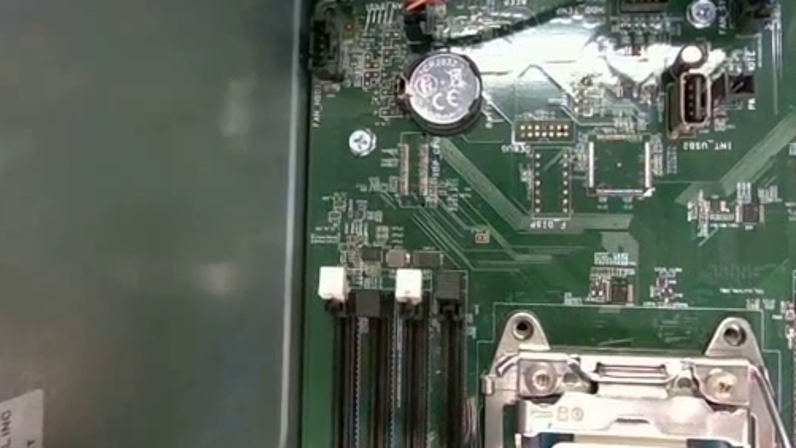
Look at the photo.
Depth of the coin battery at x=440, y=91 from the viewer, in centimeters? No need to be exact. 18 cm
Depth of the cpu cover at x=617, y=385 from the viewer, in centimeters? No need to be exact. 16 cm
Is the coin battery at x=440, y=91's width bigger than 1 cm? yes
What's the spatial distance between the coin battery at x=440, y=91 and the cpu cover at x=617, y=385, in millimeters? 92 mm
